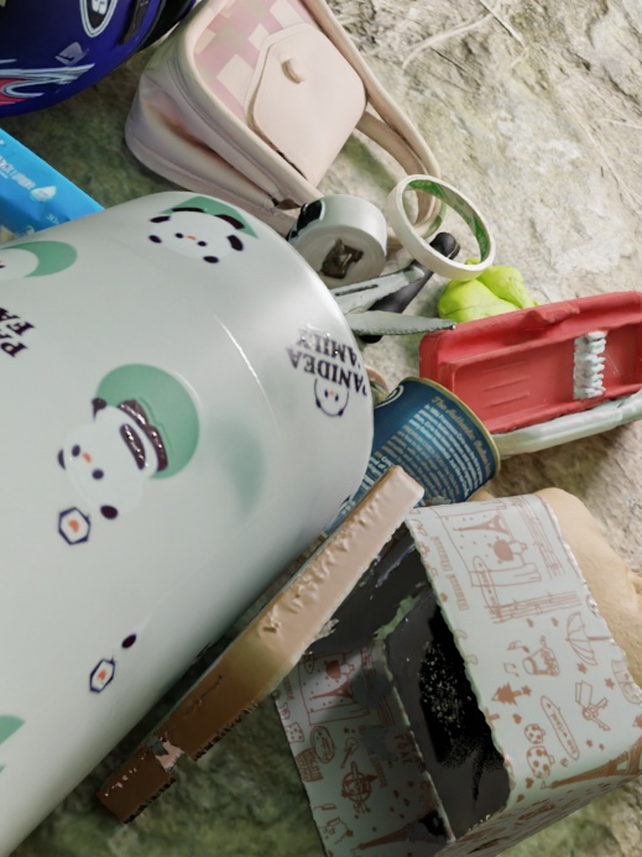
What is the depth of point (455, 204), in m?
0.787
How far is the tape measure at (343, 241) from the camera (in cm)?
75.7
